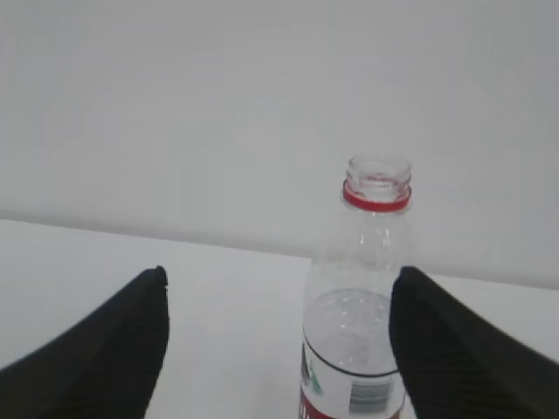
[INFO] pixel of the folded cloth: Not in this picture.
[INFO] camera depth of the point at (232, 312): 16.9 inches.
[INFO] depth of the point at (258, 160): 18.6 inches.
